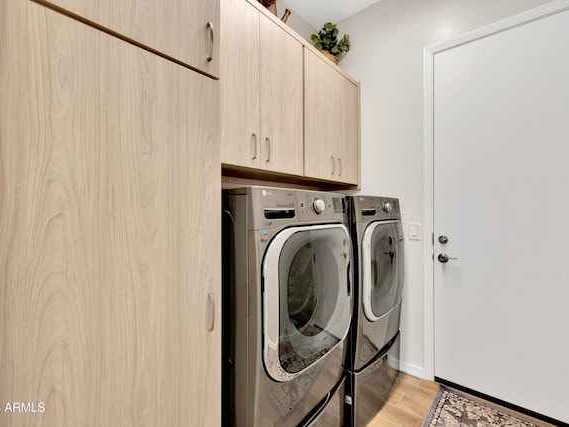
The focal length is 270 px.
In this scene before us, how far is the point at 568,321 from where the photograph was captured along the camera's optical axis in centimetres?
148

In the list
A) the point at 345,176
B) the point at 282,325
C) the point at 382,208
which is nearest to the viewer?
the point at 282,325

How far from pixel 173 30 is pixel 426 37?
1895 mm

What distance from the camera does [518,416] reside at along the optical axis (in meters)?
1.59

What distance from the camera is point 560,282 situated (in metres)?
1.50

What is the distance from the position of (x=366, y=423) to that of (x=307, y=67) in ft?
7.26

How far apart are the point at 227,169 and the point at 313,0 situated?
1543 mm

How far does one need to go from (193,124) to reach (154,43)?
0.75ft

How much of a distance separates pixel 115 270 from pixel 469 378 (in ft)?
7.25

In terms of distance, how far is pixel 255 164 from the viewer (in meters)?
1.50

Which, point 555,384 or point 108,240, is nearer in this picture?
point 108,240

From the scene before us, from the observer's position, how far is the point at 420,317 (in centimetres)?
200

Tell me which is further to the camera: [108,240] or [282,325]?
[282,325]

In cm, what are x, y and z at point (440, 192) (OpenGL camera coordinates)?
(110, 15, -190)

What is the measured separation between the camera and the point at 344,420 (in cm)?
152

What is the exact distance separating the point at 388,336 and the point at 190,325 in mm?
1468

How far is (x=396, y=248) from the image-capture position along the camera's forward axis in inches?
75.1

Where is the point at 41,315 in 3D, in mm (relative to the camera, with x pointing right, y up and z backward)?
(-515, -217, -601)

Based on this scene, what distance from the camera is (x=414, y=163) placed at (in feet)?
6.58

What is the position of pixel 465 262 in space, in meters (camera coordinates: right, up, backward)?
(1.21, -0.33, -1.80)

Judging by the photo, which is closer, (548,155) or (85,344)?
(85,344)

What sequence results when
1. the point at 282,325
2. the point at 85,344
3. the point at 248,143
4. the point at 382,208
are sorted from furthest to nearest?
the point at 382,208
the point at 248,143
the point at 282,325
the point at 85,344

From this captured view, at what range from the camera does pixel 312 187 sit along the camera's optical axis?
93.6 inches
